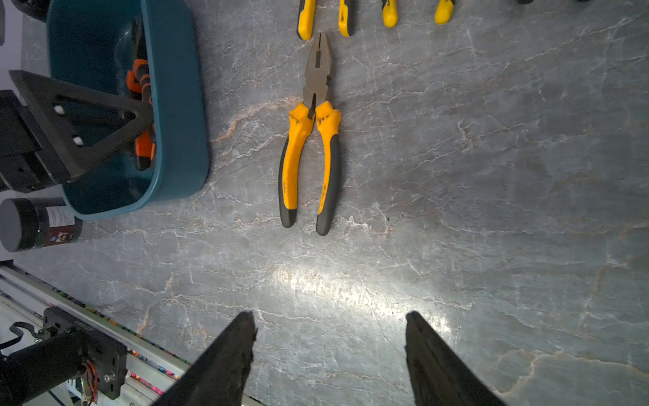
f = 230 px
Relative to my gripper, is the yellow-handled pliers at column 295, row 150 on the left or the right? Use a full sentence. With respect to the fingers, the yellow-handled pliers at column 295, row 150 is located on the left.
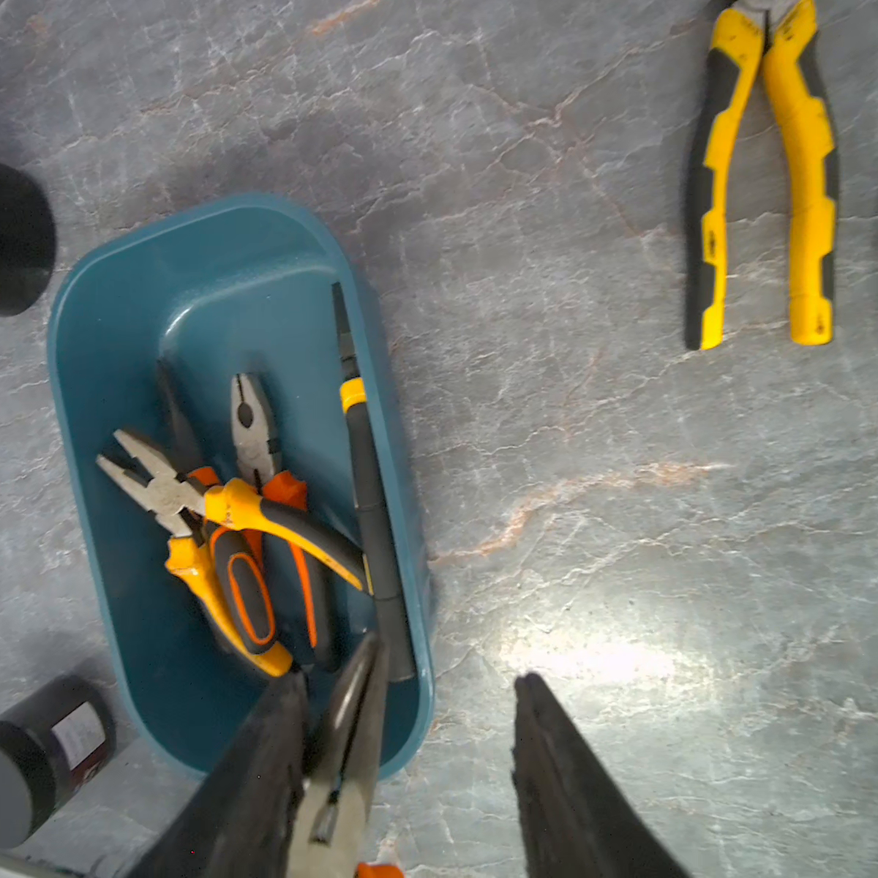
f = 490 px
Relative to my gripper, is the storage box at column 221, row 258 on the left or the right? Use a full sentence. With respect to the fingers, the storage box at column 221, row 258 is located on the left.
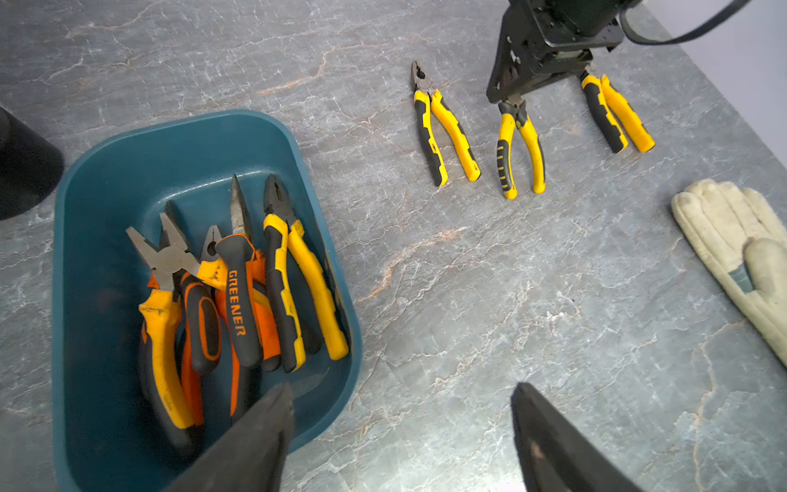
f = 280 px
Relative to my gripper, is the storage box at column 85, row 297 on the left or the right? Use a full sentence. With respect to the fingers, the storage box at column 85, row 297 is located on the left.
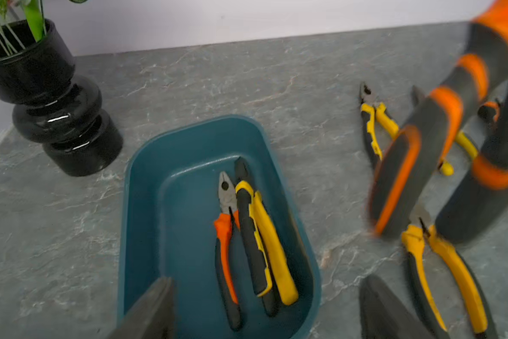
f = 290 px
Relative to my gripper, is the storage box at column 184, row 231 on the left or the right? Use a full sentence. With respect to the fingers, the storage box at column 184, row 231 is located on the left.
